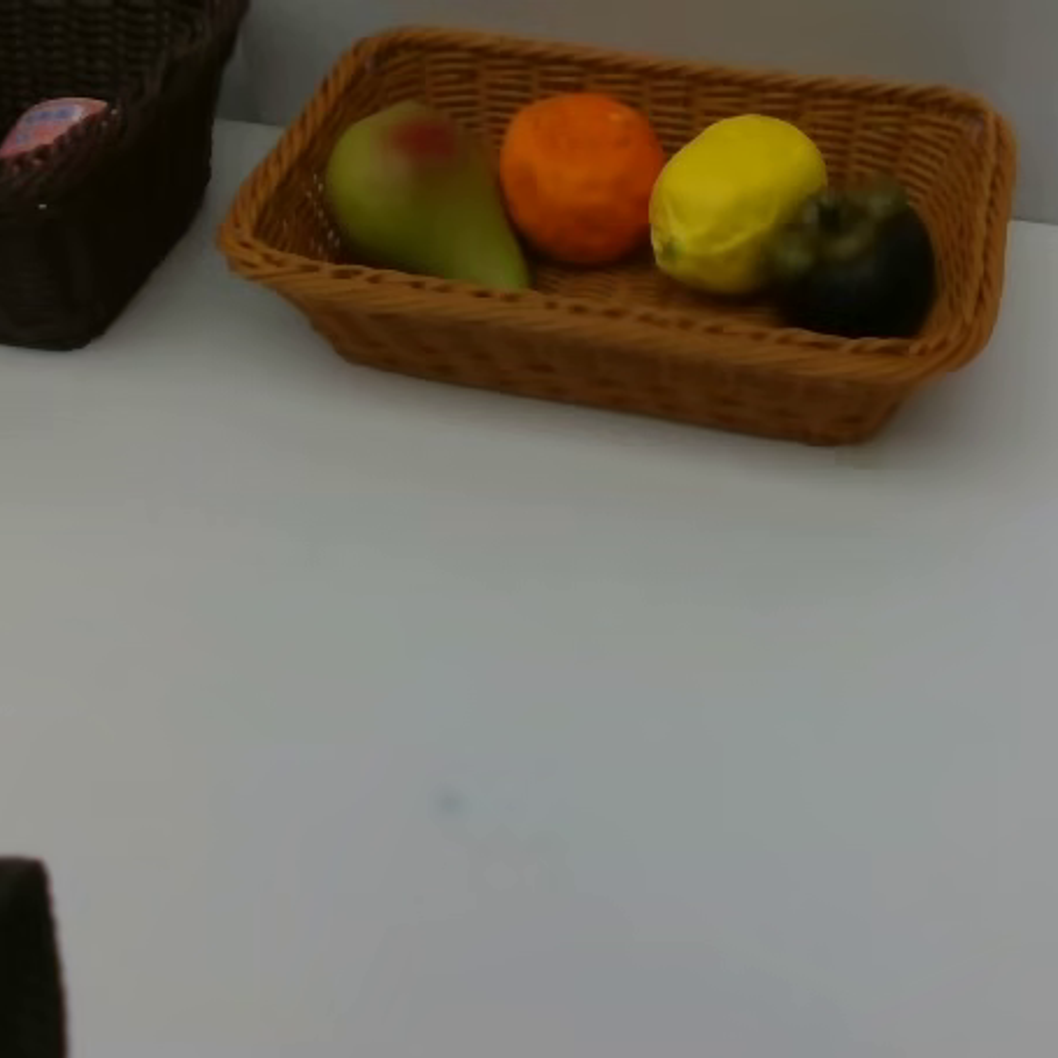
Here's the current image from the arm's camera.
please estimate depth for the tan basket near (598, 349)
Give it in cm.
Answer:
52.3 centimeters
